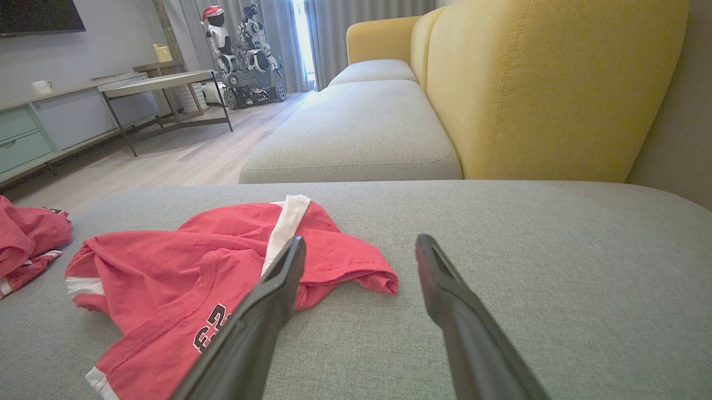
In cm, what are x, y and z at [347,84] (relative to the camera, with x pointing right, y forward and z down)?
(-4.5, 141.9, -71.8)

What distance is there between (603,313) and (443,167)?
464 millimetres

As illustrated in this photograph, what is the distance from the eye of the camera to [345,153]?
2.173 ft

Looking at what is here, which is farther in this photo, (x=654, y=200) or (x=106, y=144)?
(x=106, y=144)

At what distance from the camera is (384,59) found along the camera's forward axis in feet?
8.448

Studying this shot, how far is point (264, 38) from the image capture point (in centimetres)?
303.6

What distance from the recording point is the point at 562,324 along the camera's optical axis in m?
0.216

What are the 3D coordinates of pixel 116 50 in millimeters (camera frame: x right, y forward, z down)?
(-2258, 2448, -1622)

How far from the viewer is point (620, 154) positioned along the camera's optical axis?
1.667ft

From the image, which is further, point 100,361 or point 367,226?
point 367,226

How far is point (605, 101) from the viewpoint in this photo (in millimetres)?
456

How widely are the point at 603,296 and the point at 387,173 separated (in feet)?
1.506

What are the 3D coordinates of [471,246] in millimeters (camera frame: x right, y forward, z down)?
(125, 295, 27)

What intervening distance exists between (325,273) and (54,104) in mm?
2603

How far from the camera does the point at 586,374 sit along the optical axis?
0.606ft

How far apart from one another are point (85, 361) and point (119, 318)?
0.176 ft

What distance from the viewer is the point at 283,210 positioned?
0.296m

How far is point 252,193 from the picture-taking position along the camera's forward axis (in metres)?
0.473

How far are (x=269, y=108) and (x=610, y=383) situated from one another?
3302 mm

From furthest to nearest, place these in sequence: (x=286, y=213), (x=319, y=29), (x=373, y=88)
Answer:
(x=319, y=29)
(x=373, y=88)
(x=286, y=213)

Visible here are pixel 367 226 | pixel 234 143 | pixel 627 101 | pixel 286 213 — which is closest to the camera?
pixel 286 213

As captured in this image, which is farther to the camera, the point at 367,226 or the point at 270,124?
the point at 270,124

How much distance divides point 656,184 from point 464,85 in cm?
43.4
